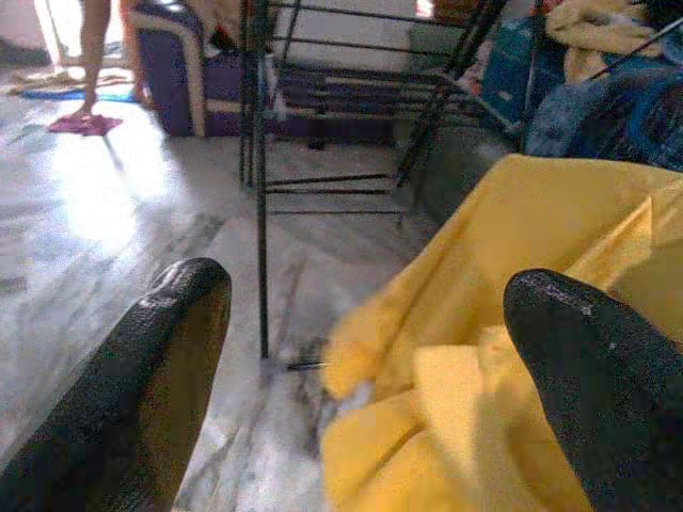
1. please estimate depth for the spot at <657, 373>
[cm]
Its depth is about 6.1 cm.
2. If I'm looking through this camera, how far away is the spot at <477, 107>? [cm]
Roughly 99.5 cm.
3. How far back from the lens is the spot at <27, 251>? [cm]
It's 110.4 cm away.
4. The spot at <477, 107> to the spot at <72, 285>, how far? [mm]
The distance is about 1045 mm.
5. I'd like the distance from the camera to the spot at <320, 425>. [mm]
Roughly 835 mm.
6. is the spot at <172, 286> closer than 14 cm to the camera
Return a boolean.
True
